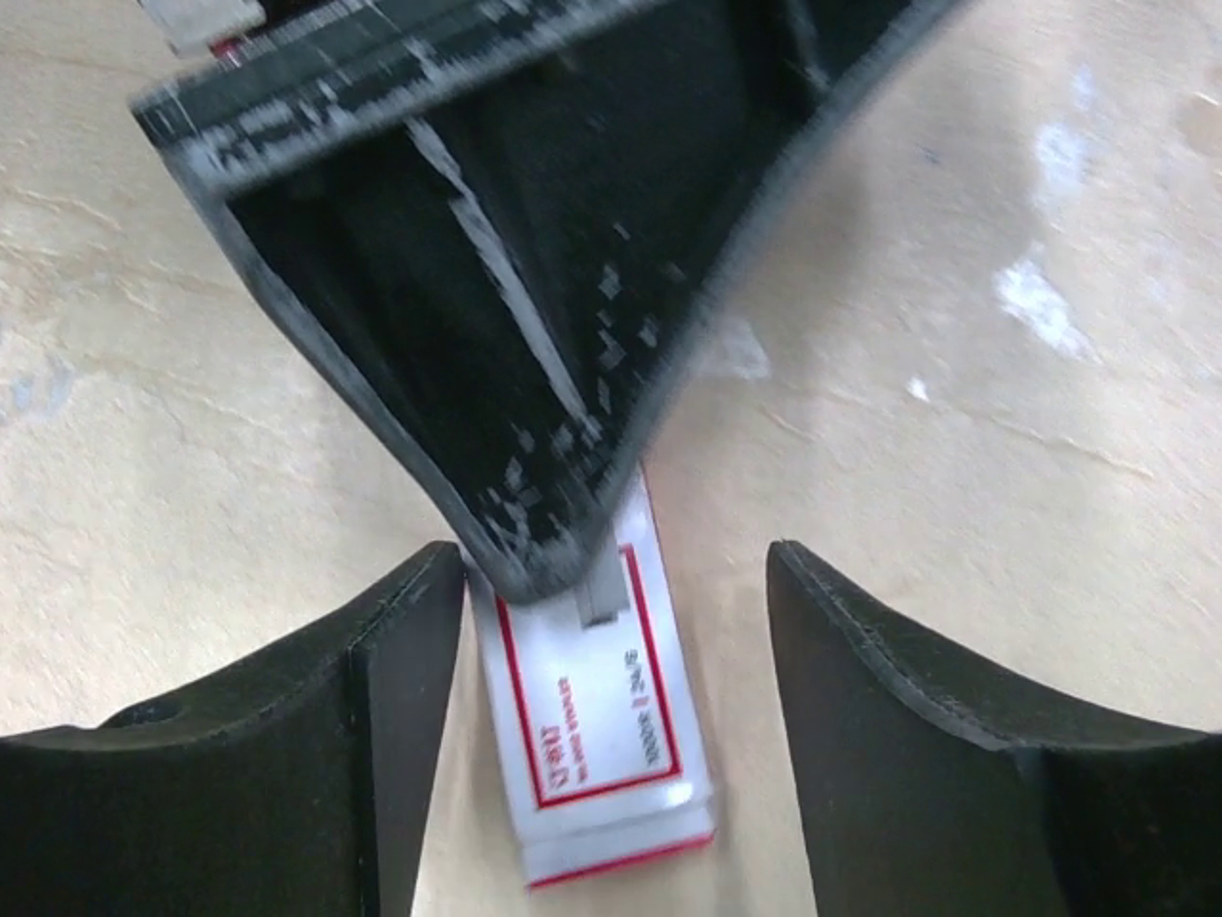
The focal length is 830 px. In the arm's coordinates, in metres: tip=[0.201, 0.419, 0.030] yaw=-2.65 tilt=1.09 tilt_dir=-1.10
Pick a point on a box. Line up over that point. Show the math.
Box: pixel (610, 717)
Going straight down, the gripper lands at: (613, 556)
Offset right in the picture ≈ -0.001 m
Offset up in the picture ≈ -0.029 m
Picture right, in the arm's axes = (cos(yaw), sin(yaw)) = (cos(-2.65), sin(-2.65)) = (-0.882, -0.472)
Picture up, in the arm's axes = (-sin(yaw), cos(yaw)) = (0.472, -0.882)
Move = offset right × picture right + offset up × picture up = -0.001 × (-0.882, -0.472) + (-0.029) × (0.472, -0.882) = (-0.013, 0.026) m
Goal = tip + move = (0.201, 0.419) + (-0.013, 0.026) = (0.188, 0.445) m
Length of the move = √((-0.013)² + 0.026²) = 0.029 m
Lined up before moving (within 0.02 m)? 0.029 ≥ 0.02, so no
